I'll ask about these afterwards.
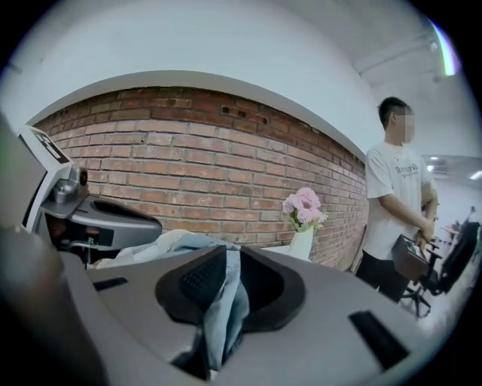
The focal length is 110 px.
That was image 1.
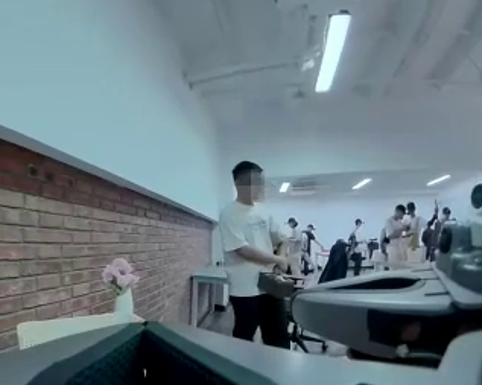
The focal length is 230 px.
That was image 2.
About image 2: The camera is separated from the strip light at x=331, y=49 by 2.241 m.
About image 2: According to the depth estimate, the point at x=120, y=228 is 1.084 m from the camera.
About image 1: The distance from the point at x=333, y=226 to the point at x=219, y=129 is 1.050 m.
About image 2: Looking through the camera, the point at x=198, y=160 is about 2.428 m away.
